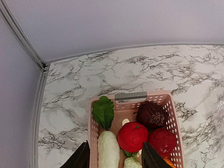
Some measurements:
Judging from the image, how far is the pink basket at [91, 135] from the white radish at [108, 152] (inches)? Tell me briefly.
Roughly 2.3 inches.
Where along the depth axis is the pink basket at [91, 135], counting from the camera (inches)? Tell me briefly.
Its depth is about 10.1 inches.
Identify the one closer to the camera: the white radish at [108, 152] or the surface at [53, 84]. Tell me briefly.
The white radish at [108, 152] is the nearer one.
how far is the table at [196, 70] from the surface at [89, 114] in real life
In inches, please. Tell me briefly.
They're about 17.2 inches apart.
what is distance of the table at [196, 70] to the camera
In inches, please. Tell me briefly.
15.9 inches or so.
